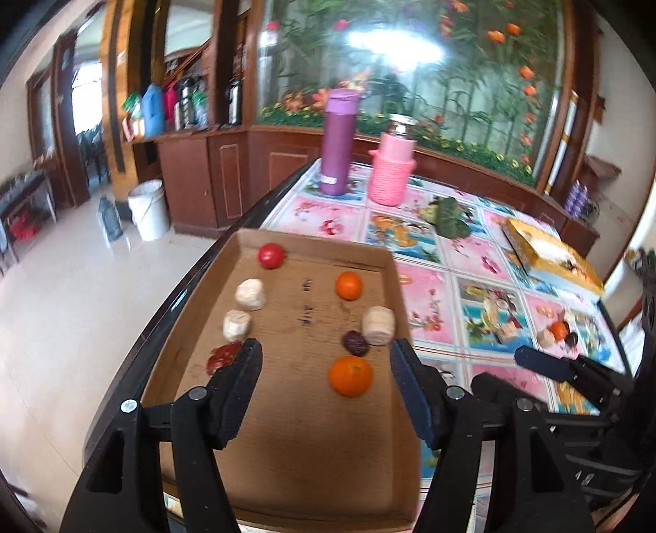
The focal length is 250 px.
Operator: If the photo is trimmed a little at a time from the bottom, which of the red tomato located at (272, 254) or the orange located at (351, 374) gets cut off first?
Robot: the orange
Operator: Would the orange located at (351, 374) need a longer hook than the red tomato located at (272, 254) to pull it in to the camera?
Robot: no
